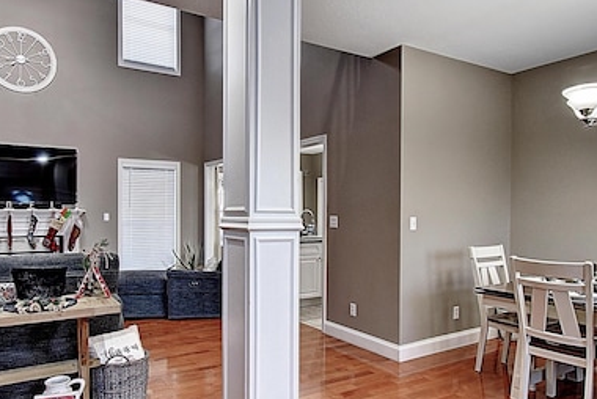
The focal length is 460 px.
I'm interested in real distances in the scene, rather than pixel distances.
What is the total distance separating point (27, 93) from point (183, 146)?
2336 mm

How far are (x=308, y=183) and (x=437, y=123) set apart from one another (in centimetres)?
377

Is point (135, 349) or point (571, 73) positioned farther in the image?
point (571, 73)

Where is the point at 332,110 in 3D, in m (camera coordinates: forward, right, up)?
(4.64, 0.33, 0.88)

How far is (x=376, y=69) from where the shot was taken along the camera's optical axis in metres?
4.16

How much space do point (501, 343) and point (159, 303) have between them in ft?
12.1

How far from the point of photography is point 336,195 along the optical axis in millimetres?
4546

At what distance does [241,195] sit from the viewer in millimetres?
2196

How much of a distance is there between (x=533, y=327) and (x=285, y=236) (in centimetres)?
178

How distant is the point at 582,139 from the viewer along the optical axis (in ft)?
13.5

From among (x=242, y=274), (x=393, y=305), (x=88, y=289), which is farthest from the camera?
(x=393, y=305)

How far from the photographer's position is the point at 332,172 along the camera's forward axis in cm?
459

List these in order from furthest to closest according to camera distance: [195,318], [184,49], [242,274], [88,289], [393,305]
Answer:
[184,49], [195,318], [393,305], [88,289], [242,274]

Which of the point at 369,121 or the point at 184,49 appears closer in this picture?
the point at 369,121

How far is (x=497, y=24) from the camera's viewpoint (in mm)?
3498

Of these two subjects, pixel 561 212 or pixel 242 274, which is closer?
pixel 242 274

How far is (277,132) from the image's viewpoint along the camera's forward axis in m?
2.20

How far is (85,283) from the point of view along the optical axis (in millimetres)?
2666

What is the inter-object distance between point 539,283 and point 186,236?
588 cm

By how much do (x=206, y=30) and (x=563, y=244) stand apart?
6.33 metres

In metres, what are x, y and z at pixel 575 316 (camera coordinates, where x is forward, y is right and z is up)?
(2.68, 1.60, -0.68)

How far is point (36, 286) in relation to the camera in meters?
2.41

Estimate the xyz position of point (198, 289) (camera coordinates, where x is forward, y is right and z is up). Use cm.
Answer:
(531, -118, -106)
